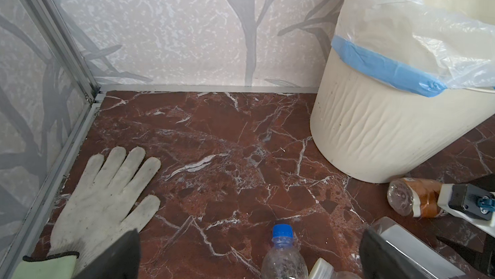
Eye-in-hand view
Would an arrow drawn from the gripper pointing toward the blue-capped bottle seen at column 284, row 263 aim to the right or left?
right

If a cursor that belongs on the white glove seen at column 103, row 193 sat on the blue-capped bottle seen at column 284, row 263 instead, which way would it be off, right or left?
right

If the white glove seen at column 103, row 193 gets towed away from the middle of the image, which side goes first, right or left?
left

